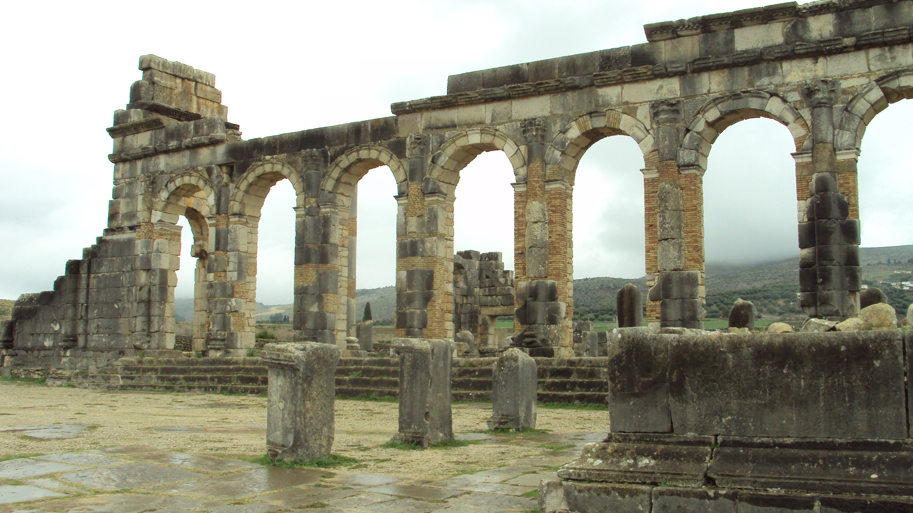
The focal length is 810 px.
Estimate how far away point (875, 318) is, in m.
5.195
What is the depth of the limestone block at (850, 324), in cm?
510.9
